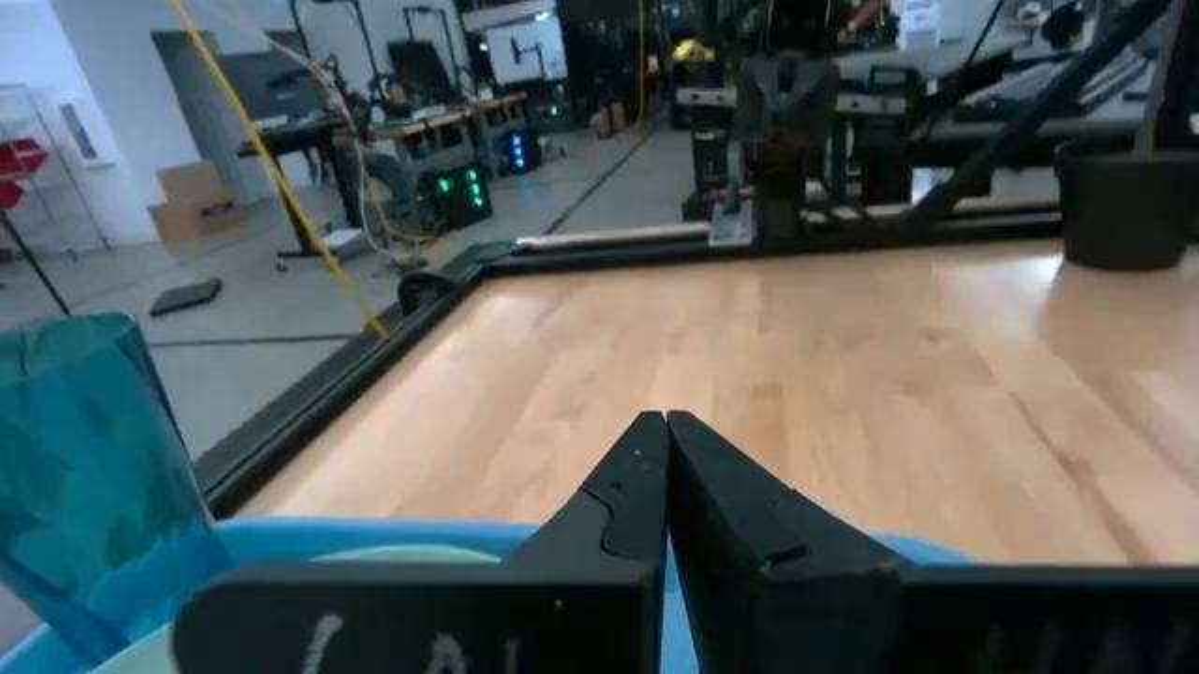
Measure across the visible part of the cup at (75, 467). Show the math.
Actual span: about 14.2 cm
Endpoints: (22, 329), (140, 635)
Apparent span = sqrt((140 - 22)^2 + (635 - 329)^2) = 328 px
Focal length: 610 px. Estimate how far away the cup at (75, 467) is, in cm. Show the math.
Distance from the camera = focal length * actual span / apparent span = 610 * 14.2 / 328 = 26.4 cm
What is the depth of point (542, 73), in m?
5.53
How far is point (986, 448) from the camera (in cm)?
33.7
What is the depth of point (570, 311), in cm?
62.6
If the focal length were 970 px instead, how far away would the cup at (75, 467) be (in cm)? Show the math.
Distance from the camera = focal length * actual span / apparent span = 970 * 14.2 / 328 = 42.0 cm
